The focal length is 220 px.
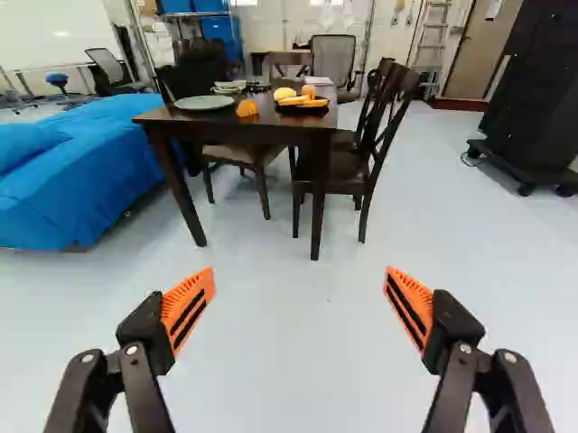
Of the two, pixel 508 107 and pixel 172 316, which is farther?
pixel 508 107

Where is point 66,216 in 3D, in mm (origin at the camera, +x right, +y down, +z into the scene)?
(-1168, -48, 1064)

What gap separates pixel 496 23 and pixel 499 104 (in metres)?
3.00

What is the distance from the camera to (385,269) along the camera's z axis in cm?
118.6

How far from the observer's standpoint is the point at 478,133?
2997mm

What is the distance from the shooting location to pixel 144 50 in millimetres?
3447

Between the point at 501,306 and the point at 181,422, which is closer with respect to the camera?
the point at 181,422

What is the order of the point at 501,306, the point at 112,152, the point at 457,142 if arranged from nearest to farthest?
the point at 501,306, the point at 112,152, the point at 457,142

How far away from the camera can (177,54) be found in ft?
9.36

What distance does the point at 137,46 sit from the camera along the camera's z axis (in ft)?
12.18

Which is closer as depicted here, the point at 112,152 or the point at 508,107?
the point at 112,152

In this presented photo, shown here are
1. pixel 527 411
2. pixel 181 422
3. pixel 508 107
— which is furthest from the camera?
pixel 508 107

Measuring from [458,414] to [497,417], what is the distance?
0.03 metres

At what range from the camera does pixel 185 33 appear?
3.82m

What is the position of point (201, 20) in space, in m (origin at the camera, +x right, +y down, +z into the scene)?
(-1.380, -2.981, 3.030)

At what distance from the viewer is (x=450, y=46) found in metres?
3.84

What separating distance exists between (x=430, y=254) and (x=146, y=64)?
5.17m

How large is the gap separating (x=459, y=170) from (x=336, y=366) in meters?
2.21

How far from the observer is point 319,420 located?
0.70 metres

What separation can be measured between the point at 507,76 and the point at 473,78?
2838 millimetres

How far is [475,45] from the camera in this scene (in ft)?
12.59

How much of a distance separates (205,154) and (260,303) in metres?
0.95

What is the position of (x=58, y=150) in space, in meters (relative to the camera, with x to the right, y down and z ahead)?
(-1.243, -0.397, 1.081)
